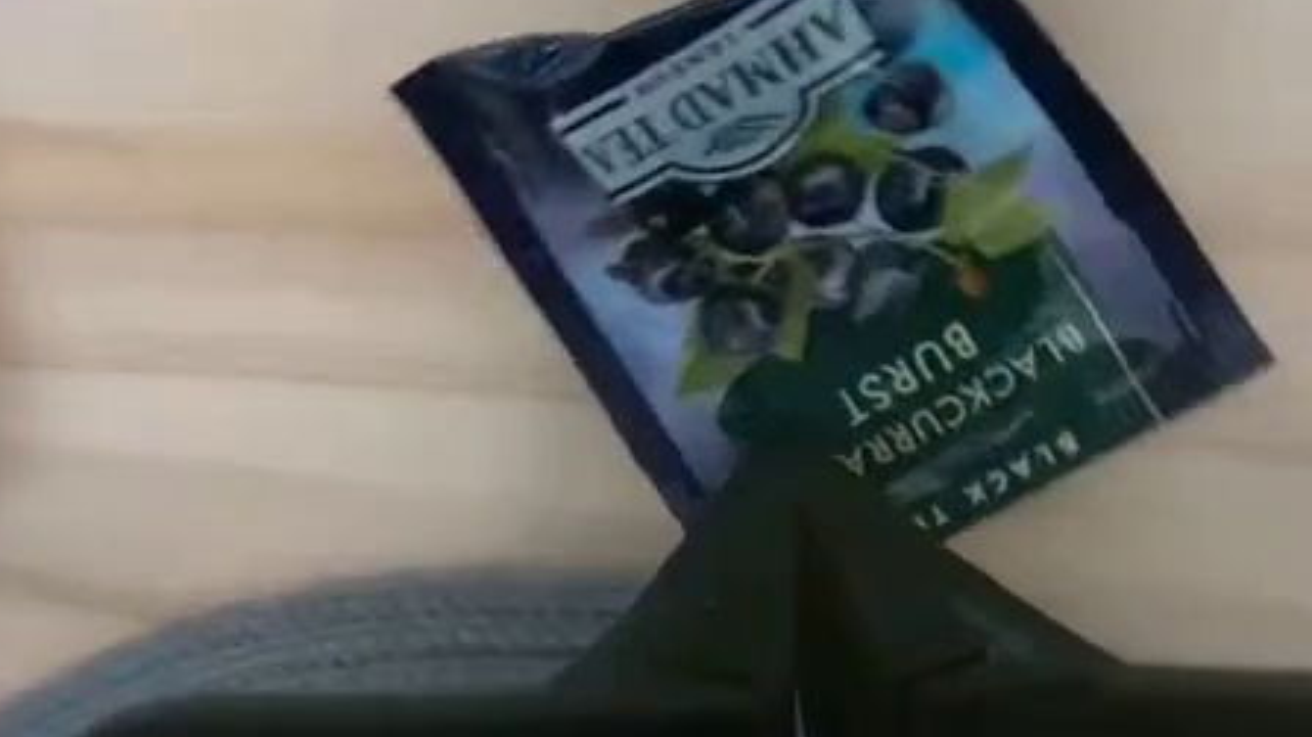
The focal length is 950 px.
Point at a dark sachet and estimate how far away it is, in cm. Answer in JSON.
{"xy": [843, 239], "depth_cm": 9.9}
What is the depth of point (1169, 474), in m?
0.10
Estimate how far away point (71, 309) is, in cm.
13.2
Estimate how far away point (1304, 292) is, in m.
0.10
